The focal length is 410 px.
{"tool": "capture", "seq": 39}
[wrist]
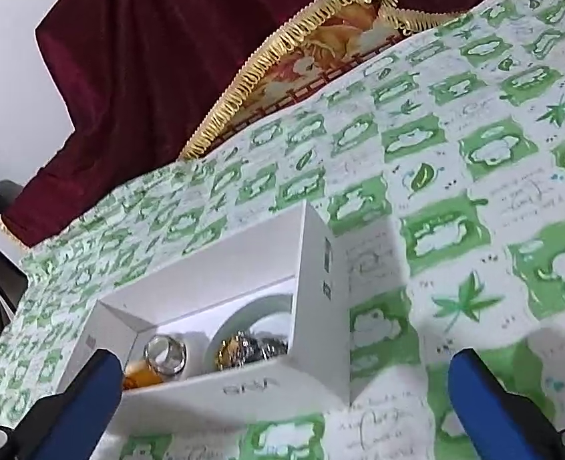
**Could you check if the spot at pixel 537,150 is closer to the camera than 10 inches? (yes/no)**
Yes

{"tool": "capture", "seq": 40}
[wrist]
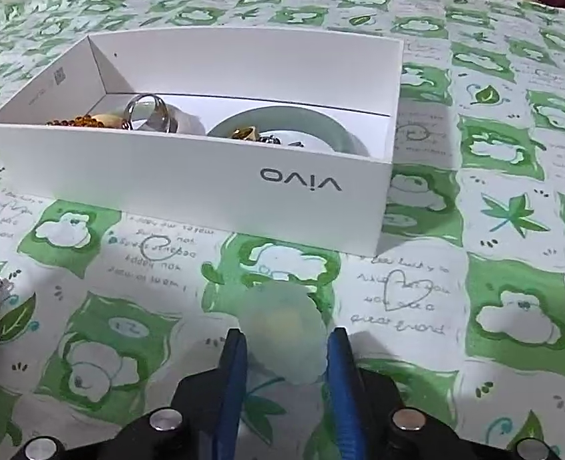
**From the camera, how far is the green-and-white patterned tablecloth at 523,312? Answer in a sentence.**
From the viewpoint of this photo, the green-and-white patterned tablecloth at 523,312 is 5.0 inches away.

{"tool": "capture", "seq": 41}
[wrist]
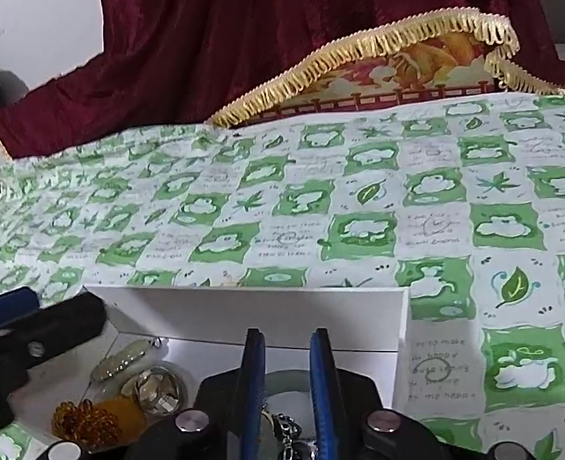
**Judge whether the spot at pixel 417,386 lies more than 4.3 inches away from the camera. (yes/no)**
Yes

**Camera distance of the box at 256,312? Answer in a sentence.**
Seen from the camera, the box at 256,312 lies at a depth of 7.6 inches.

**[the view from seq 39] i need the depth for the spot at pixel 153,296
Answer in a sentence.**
From the lens, the spot at pixel 153,296 is about 10.7 inches away.

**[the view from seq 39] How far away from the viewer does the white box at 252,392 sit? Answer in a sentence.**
The depth of the white box at 252,392 is 6.2 inches.

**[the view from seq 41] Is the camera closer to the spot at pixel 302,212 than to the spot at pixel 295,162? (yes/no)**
Yes

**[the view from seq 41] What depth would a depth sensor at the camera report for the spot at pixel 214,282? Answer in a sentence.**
The spot at pixel 214,282 sits 10.3 inches from the camera.

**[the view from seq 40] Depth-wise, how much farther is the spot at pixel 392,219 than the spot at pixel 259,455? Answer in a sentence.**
The spot at pixel 392,219 sits deeper in the scene than the spot at pixel 259,455, by 2.2 inches.

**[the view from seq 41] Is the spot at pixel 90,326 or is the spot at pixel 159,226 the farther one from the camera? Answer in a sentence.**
Between the spot at pixel 90,326 and the spot at pixel 159,226, the more distant from the lens is the spot at pixel 159,226.

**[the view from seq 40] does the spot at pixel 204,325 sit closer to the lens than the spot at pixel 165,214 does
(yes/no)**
Yes

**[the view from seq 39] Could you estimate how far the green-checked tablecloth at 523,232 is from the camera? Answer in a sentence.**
The green-checked tablecloth at 523,232 is at a depth of 6.5 inches.

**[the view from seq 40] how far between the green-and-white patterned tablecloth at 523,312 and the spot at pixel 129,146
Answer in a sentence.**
As the crow flies, the green-and-white patterned tablecloth at 523,312 to the spot at pixel 129,146 is 6.1 inches.

